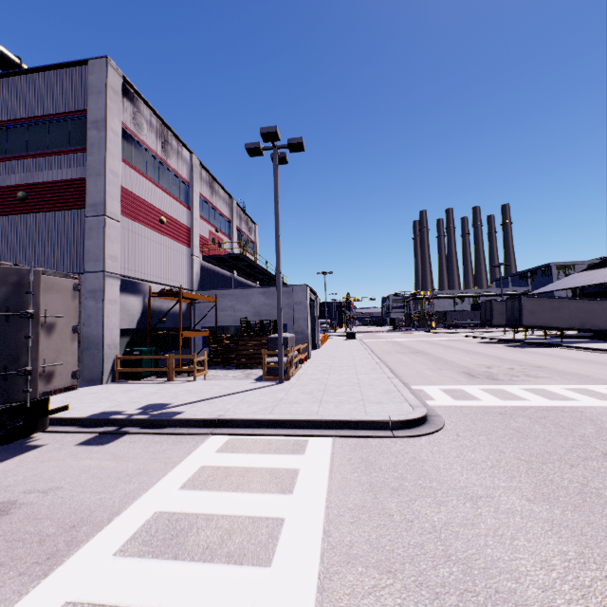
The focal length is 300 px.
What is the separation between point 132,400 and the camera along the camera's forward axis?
32.6 feet

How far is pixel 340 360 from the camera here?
18.7m

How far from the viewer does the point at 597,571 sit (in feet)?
10.1

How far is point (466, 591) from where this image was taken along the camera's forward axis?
9.51 ft

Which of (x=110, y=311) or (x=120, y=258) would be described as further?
(x=120, y=258)

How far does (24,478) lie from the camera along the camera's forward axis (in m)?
5.42

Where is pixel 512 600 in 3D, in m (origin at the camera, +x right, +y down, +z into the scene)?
(1.92, 2.73, 2.79)

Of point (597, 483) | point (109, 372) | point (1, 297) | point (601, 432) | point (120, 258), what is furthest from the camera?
point (120, 258)

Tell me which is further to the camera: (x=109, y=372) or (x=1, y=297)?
(x=109, y=372)

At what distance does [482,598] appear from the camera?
9.23 feet

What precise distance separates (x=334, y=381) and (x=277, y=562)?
890 centimetres

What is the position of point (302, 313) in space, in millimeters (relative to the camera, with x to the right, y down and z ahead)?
(-94, 661, 20141)

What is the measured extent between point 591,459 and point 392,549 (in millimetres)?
4630

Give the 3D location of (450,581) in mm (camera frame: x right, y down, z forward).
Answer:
(1453, 2761, 3010)

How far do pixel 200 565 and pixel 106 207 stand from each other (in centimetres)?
1475

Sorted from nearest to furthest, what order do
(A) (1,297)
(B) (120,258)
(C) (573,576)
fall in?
(C) (573,576) < (A) (1,297) < (B) (120,258)

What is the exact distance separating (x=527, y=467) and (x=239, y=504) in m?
4.90

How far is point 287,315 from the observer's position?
2047cm

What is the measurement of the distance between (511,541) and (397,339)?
4204 cm

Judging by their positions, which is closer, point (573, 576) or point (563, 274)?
point (573, 576)

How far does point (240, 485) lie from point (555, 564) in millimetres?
4087

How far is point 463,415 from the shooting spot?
8148 mm

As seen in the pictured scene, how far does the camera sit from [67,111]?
1436cm
